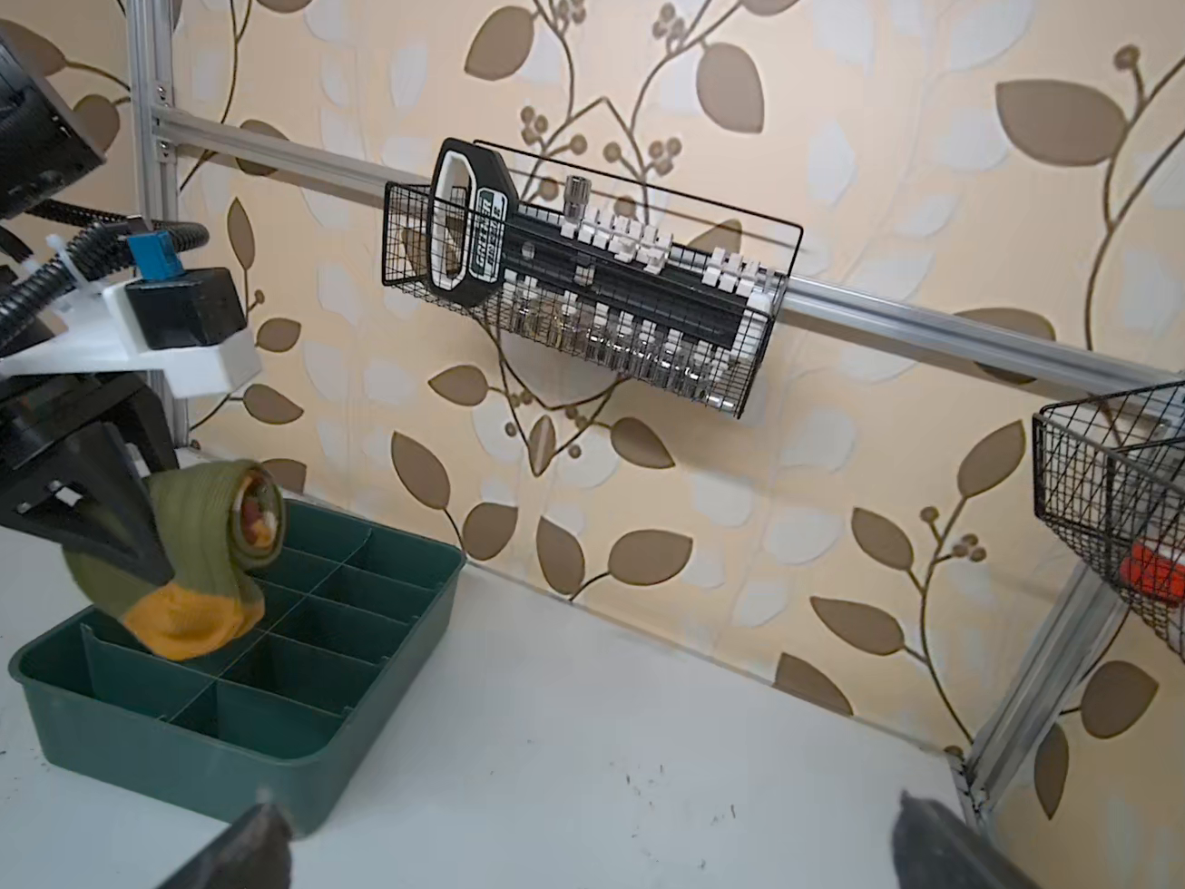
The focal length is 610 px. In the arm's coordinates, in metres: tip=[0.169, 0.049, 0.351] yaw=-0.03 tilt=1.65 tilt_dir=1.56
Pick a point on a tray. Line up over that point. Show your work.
Tray: at (230, 763)
Going straight down, the gripper lands: below the image
Offset right in the image ≈ -0.183 m
Offset up in the image ≈ 0.247 m
Image right, in the arm's axes = (cos(yaw), sin(yaw)) = (cos(-0.03), sin(-0.03)) = (1.000, -0.030)
Image up, in the arm's axes = (-sin(yaw), cos(yaw)) = (0.030, 1.000)
Move = offset right * image right + offset up * image up = -0.183 * (1.000, -0.030) + 0.247 * (0.030, 1.000) = (-0.176, 0.252) m
Goal = tip + move = (0.169, 0.049) + (-0.176, 0.252) = (-0.007, 0.301) m
Distance to move = sqrt((-0.176)^2 + 0.252^2) = 0.307 m
Lined up before the move (within 0.02 m)? 0.307 >= 0.02, so no
